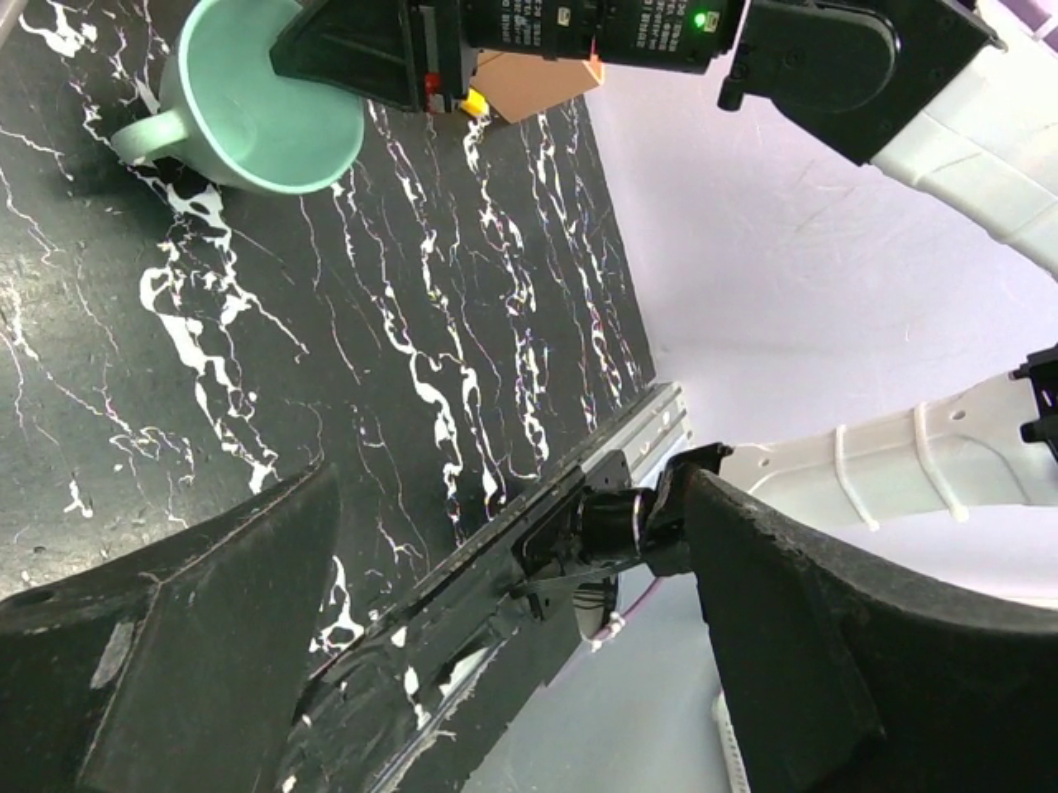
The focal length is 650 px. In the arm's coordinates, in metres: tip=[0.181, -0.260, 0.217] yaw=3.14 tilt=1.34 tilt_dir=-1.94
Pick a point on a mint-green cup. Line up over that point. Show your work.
Mint-green cup: pixel (258, 131)
Spot straight below the gripper: (94, 519)
Gap right in the picture ≈ 0.034 m
Gap up in the picture ≈ 0.194 m
Picture right, in the arm's axes = (cos(yaw), sin(yaw)) = (cos(3.14), sin(3.14)) = (-1.000, 0.002)
Picture up, in the arm's axes = (-sin(yaw), cos(yaw)) = (-0.002, -1.000)
Move = gap right × picture right + gap up × picture up = 0.034 × (-1.000, 0.002) + 0.194 × (-0.002, -1.000) = (-0.034, -0.194) m
New position = tip + move = (0.181, -0.260) + (-0.034, -0.194) = (0.147, -0.454) m
Length of the move = √((-0.034)² + (-0.194)²) = 0.197 m
Lined up already (within 0.02 m)? 0.197 ≥ 0.02, so no
